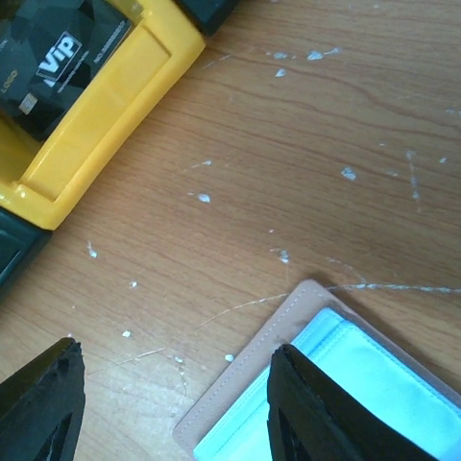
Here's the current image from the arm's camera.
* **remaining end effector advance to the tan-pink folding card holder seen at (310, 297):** 0.06 m.
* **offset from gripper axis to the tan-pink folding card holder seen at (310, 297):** Right 0.06 m, down 0.03 m.
